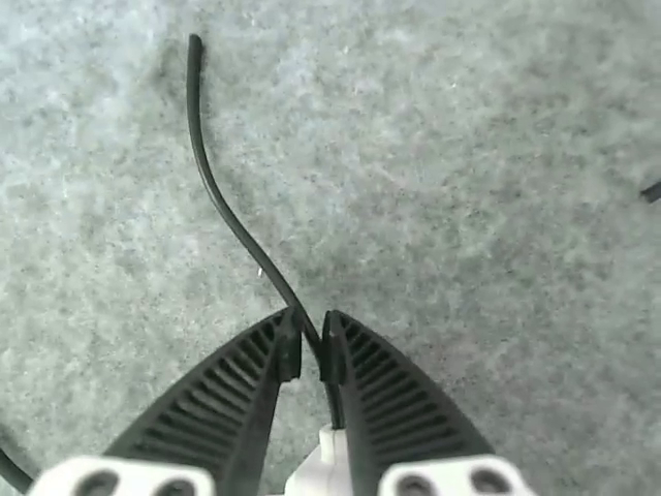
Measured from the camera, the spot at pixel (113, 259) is 15.2 cm away.
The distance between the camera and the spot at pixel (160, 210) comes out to 15.0 cm.
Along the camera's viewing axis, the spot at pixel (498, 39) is 13.4 cm out.
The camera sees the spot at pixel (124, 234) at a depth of 15.1 cm.
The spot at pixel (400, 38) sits 13.9 cm from the camera.
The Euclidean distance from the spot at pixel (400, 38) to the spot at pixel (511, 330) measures 8.9 cm.
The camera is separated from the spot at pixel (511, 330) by 12.8 cm.
